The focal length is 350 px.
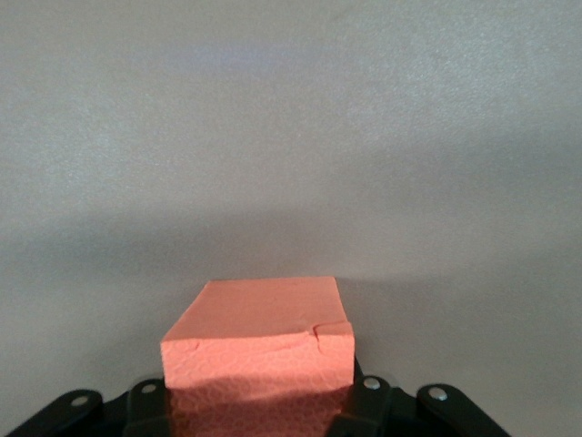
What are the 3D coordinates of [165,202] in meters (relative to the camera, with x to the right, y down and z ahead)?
(-0.058, -0.008, 0.161)

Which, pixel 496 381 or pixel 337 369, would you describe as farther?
pixel 496 381

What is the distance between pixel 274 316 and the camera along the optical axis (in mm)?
118

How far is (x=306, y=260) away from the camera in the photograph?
0.537ft

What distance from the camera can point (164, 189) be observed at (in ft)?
0.526

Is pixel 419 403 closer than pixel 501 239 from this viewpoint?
Yes

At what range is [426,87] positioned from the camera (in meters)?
0.150

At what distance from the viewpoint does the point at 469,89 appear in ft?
0.490

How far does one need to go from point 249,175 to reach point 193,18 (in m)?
0.070

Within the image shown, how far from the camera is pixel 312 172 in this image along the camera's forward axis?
157mm

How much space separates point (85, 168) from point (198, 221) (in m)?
0.057

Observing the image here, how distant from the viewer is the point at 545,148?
152 mm

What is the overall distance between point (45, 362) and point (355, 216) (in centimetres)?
17.1

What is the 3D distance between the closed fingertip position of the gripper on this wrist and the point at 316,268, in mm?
43

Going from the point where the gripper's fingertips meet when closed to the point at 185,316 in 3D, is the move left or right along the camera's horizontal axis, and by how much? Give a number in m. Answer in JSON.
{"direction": "left", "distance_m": 0.027}

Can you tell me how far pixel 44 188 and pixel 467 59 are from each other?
197 millimetres

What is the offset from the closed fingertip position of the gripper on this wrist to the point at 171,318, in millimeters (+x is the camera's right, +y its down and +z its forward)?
(-48, -12, 6)

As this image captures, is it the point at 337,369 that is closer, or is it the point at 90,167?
the point at 337,369

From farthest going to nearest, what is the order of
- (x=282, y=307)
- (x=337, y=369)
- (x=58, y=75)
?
(x=58, y=75), (x=282, y=307), (x=337, y=369)

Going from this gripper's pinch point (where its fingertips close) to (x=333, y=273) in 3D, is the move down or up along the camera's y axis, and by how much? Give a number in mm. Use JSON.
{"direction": "up", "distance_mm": 35}

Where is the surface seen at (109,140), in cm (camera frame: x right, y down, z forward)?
(-8.3, -3.6, 15.8)

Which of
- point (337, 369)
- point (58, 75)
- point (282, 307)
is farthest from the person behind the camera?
point (58, 75)

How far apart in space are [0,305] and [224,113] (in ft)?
0.478

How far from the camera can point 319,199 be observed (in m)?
0.159

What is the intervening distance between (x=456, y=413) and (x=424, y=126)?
0.110 m

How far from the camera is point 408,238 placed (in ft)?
0.526

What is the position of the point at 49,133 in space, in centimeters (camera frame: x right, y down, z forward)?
(-11.0, -3.9, 15.8)
